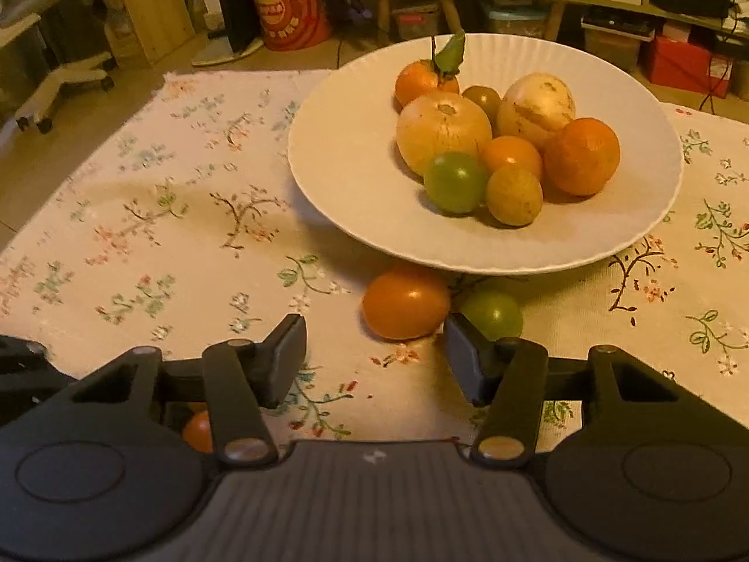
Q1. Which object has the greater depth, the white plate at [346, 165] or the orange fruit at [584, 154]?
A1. white plate

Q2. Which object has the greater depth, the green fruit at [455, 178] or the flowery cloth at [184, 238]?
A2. flowery cloth

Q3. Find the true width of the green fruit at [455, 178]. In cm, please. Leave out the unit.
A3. 2.9

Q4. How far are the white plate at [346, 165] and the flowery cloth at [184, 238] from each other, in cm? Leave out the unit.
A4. 10.8

